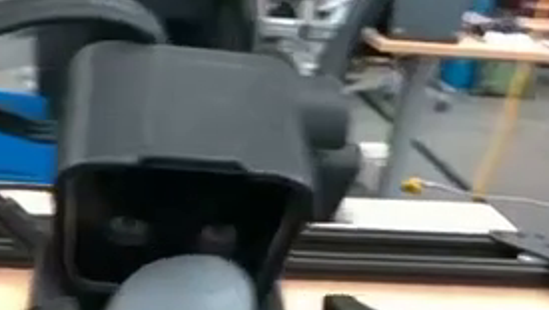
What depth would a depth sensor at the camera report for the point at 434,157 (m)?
Somewhere near 3.42 meters.
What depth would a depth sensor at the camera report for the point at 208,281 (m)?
Somewhere near 0.09 meters.
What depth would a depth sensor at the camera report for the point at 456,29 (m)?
Somewhere near 2.22 meters.
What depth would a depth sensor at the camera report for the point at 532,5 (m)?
Somewhere near 2.58 meters.
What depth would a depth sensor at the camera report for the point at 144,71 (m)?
Somewhere near 0.12 meters.
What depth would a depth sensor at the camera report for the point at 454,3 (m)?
Somewhere near 2.20 meters.
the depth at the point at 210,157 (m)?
About 0.11 meters from the camera.
